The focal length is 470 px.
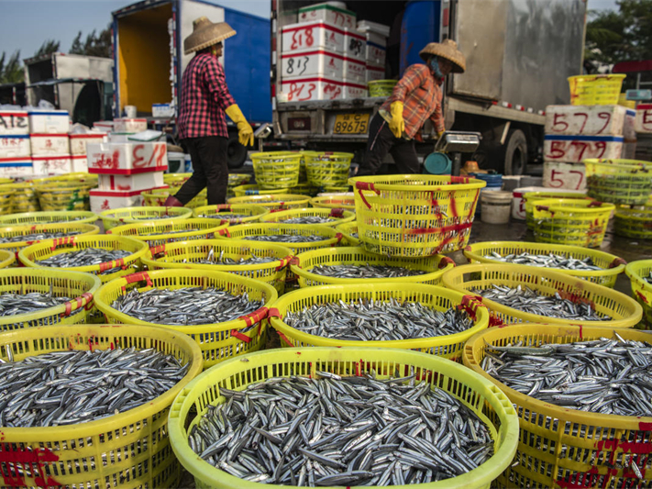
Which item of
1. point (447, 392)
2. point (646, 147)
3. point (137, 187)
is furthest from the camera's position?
point (646, 147)

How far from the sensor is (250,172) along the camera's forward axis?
13.5 m

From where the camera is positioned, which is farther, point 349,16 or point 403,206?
point 349,16

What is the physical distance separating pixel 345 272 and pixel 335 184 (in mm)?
4515

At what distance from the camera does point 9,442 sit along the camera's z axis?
5.05 feet

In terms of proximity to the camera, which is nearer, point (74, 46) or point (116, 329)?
point (116, 329)

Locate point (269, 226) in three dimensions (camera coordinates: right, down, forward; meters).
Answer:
(-0.59, -0.19, 4.86)

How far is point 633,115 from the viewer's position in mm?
10186

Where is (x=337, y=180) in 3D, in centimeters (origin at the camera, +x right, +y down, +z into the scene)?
(20, -111, 810)

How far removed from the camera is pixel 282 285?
3767 millimetres

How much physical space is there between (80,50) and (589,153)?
55.4 m

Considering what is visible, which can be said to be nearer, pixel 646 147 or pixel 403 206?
pixel 403 206

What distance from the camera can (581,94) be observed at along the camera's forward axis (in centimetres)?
850

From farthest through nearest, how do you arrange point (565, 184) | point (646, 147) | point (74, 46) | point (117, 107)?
1. point (74, 46)
2. point (117, 107)
3. point (646, 147)
4. point (565, 184)

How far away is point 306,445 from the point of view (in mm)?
1710

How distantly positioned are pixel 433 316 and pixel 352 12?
8.61 m

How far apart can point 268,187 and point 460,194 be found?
4844mm

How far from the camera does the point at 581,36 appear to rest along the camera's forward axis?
1245 cm

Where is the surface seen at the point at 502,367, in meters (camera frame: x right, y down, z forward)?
(0.87, 0.61, 2.33)

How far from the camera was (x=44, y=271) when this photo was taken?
3231 mm

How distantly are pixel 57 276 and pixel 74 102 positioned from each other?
21.3 m

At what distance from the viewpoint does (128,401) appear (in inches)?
77.2

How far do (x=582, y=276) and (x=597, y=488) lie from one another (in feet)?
6.93
